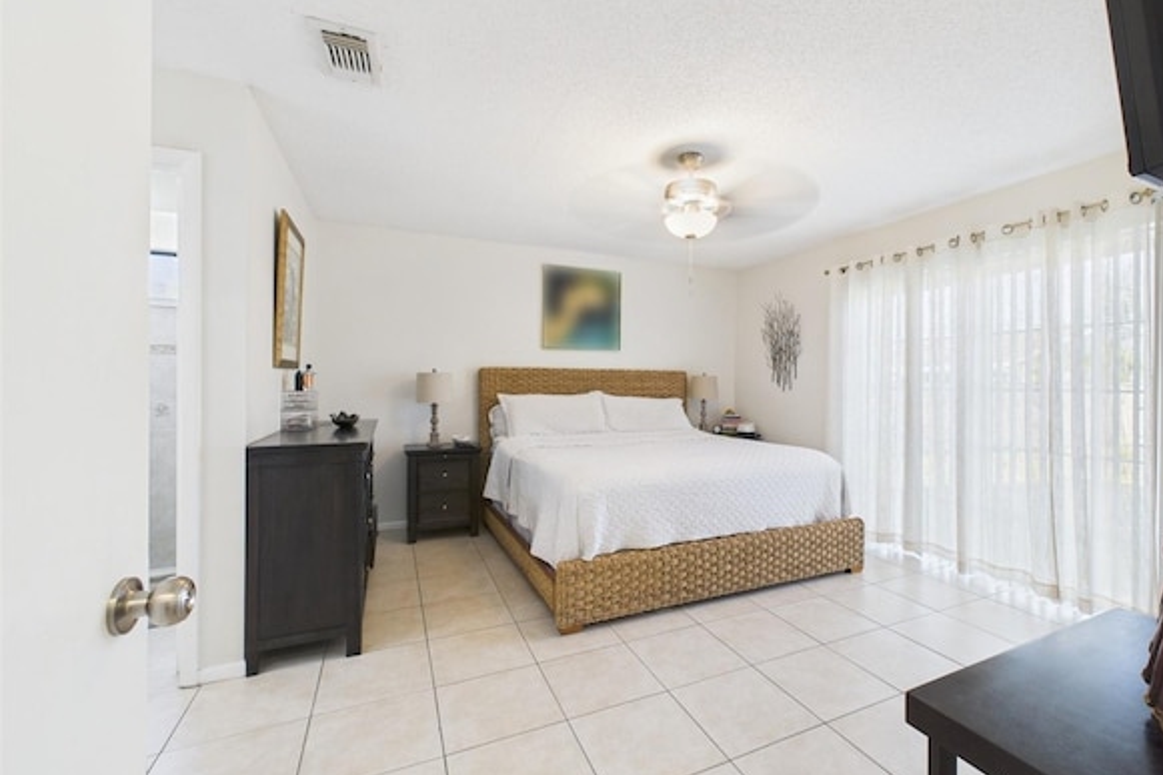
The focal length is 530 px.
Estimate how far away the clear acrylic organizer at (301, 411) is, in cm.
292.2
